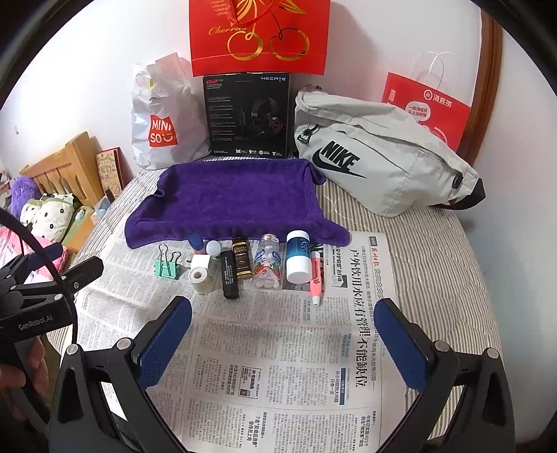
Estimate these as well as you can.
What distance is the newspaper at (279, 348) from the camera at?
Roughly 235 mm
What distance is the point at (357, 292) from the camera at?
Roughly 296 mm
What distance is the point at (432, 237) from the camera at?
Roughly 378 mm
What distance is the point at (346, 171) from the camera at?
Roughly 410 mm
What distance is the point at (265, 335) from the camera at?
Roughly 243 mm
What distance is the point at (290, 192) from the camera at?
Roughly 438 mm
